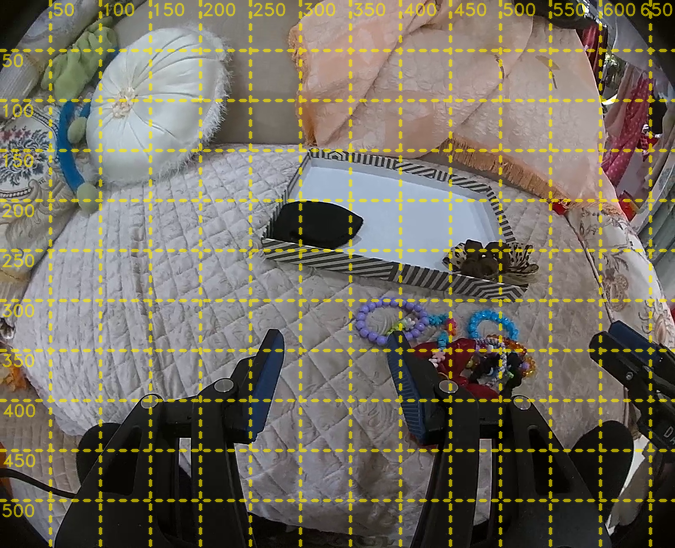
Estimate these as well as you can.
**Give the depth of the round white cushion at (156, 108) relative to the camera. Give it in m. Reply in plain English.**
That's 0.321 m.

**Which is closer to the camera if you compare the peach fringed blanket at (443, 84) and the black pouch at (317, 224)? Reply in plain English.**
The black pouch is nearer the lens.

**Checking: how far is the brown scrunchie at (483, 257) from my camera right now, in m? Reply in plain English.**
The depth is 0.271 m.

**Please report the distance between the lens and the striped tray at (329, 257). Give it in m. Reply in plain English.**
Depth: 0.278 m.

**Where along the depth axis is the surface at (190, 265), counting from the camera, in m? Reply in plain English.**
0.292 m or so.

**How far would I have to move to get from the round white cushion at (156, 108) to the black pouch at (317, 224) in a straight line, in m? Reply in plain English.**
Estimated: 0.400 m.

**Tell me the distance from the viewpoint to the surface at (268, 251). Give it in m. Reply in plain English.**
0.290 m, roughly.

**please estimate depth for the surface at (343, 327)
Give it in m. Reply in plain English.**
It's 0.256 m away.

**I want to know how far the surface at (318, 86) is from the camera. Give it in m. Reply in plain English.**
Depth: 0.374 m.

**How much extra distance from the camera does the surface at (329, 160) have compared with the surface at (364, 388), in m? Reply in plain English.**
It's 0.198 m farther away.

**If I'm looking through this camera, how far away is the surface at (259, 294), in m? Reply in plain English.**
Close to 0.272 m.

